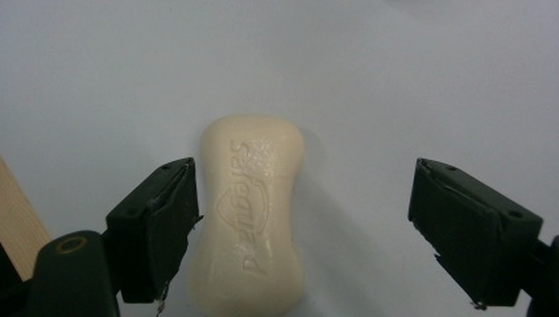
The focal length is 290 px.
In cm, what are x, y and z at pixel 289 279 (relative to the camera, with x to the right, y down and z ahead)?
(0.4, 5.0, 11.8)

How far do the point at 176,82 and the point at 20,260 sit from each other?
123 mm

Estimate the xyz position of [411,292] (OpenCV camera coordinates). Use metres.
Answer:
(0.068, 0.069, 0.146)

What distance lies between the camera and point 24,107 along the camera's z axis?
164mm

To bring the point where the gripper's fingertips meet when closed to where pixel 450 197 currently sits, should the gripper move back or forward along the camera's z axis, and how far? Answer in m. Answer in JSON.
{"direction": "back", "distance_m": 0.034}

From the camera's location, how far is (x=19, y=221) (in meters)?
0.149

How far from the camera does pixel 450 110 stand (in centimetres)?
17.3

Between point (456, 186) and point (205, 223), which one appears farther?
point (205, 223)

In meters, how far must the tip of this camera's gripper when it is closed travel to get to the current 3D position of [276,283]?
0.046

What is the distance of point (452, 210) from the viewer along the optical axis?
0.253 ft

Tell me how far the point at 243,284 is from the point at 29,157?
140 mm

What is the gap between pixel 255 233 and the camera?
12.0cm

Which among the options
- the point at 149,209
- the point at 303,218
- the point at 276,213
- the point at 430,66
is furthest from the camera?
the point at 430,66

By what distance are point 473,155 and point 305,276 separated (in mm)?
120

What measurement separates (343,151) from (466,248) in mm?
96

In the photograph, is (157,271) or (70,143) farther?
(70,143)

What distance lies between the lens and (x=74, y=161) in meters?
0.157

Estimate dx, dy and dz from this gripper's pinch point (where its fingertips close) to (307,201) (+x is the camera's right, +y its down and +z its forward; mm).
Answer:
(7, 17, 44)

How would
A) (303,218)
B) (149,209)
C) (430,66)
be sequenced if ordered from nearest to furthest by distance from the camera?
(149,209), (303,218), (430,66)

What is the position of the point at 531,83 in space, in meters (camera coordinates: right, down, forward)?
(0.160, -0.047, 0.181)

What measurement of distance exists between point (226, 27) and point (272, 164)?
106mm

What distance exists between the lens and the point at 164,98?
168 mm

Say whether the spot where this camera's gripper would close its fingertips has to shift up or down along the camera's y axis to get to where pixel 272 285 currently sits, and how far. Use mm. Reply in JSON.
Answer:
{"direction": "down", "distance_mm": 45}

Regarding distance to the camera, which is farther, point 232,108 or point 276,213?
point 232,108

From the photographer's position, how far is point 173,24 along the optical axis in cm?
18.1

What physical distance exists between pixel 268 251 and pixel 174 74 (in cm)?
11.9

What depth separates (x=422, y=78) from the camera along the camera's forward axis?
0.178 metres
